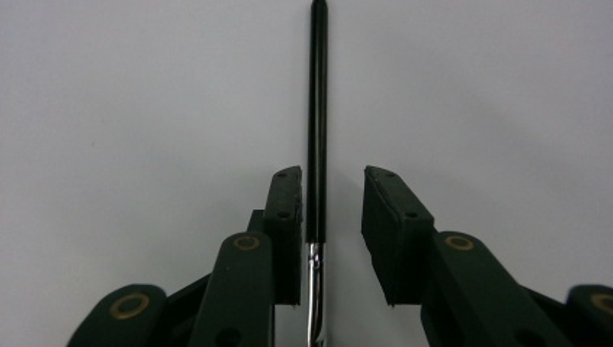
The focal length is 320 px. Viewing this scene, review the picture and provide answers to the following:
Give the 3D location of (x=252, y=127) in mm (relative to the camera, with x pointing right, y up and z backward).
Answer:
(-21, 18, -126)

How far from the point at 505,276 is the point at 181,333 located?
0.062 metres

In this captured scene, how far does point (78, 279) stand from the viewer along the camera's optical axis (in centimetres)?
11.6

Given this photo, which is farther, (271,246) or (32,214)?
(32,214)

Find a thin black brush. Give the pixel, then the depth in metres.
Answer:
[317,109], 0.125 metres

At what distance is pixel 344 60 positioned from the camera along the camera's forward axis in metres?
0.131

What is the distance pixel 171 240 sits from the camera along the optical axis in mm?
119

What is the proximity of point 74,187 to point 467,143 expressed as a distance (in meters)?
0.156

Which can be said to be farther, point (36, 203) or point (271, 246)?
point (36, 203)

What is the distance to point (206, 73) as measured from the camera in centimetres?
12.8

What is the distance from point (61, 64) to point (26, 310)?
0.095 metres

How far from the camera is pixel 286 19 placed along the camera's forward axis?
133 millimetres

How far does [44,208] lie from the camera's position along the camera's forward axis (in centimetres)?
11.9

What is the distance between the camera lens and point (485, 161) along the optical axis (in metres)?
0.126

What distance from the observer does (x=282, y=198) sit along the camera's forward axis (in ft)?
0.264

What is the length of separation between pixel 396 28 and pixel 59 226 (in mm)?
156

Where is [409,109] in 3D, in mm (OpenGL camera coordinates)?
(42, 26, -128)
